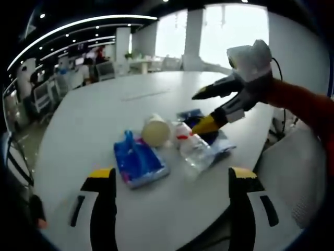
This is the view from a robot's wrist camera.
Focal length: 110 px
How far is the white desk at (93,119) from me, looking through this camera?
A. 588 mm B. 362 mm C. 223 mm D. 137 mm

B

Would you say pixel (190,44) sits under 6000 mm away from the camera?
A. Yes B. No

A

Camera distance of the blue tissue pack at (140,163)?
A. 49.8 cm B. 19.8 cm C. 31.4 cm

B

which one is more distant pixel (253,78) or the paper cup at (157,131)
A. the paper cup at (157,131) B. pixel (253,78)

A

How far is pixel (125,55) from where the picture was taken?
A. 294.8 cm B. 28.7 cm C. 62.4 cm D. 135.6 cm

A

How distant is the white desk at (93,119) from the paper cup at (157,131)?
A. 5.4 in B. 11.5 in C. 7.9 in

B

